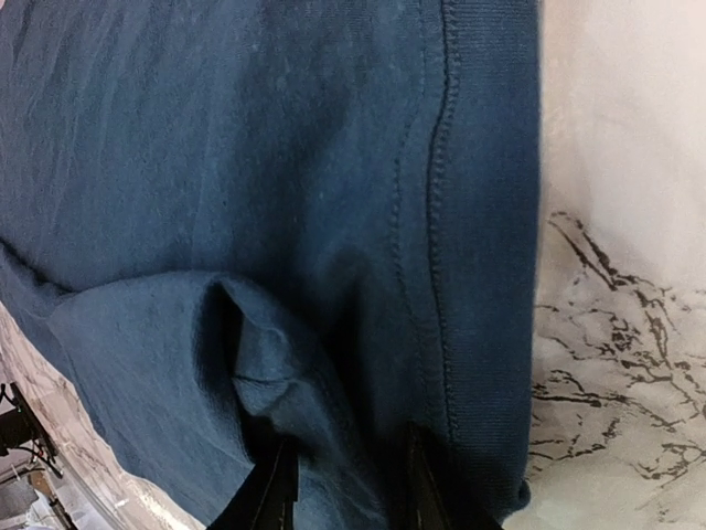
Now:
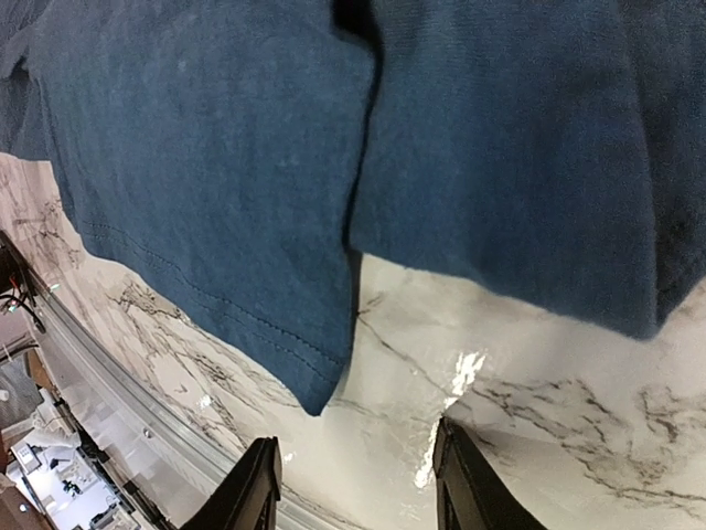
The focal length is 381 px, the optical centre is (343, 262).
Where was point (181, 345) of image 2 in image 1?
out of view
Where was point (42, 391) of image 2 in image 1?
[39, 493]
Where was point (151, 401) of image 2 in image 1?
out of view
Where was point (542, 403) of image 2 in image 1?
out of view
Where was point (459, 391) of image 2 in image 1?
out of view
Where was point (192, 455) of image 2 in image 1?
out of view
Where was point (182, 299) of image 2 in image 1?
out of view
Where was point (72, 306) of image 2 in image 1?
[105, 502]
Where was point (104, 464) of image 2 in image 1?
out of view
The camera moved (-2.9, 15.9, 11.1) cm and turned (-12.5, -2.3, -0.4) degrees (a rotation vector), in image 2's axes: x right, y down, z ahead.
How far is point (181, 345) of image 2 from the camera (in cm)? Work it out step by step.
Same point in image 1: out of view, so can't triangulate
Depth by eye: about 16.0 cm
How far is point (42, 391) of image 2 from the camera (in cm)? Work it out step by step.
Same point in image 1: (39, 493)
Lens distortion: too large to triangulate
Depth by eye: about 102.9 cm
